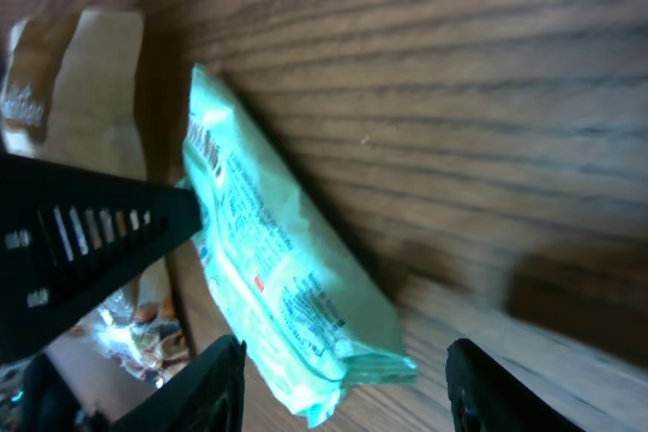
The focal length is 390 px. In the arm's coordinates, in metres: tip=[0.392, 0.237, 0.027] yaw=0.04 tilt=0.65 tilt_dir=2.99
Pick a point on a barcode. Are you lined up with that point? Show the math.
Barcode: pixel (198, 136)
Spot straight below the gripper: (389, 328)
Offset right in the picture ≈ -0.087 m
Offset up in the picture ≈ 0.046 m
Picture right, in the arm's axes = (cos(yaw), sin(yaw)) = (cos(0.04), sin(0.04)) = (0.999, 0.040)
Picture up, in the arm's axes = (-sin(yaw), cos(yaw)) = (-0.040, 0.999)
Move = offset right * picture right + offset up * picture up = -0.087 * (0.999, 0.040) + 0.046 * (-0.040, 0.999) = (-0.089, 0.042) m
New position = tip + move = (0.392, 0.237) + (-0.089, 0.042) = (0.303, 0.279) m
Length of the move = sqrt((-0.089)^2 + 0.042^2) = 0.098 m
Lined up (within 0.02 m)? 0.098 >= 0.02, so no
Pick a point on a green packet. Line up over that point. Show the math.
Green packet: pixel (310, 313)
Spot straight below the gripper: (389, 328)
Offset right in the picture ≈ -0.024 m
Offset up in the picture ≈ -0.002 m
Picture right, in the arm's axes = (cos(yaw), sin(yaw)) = (cos(0.04), sin(0.04)) = (0.999, 0.040)
Picture up, in the arm's axes = (-sin(yaw), cos(yaw)) = (-0.040, 0.999)
Move = offset right * picture right + offset up * picture up = -0.024 * (0.999, 0.040) + (-0.002) * (-0.040, 0.999) = (-0.024, -0.003) m
New position = tip + move = (0.392, 0.237) + (-0.024, -0.003) = (0.368, 0.234) m
Length of the move = sqrt((-0.024)^2 + (-0.003)^2) = 0.024 m
Lined up before moving (within 0.02 m)? 0.024 >= 0.02, so no
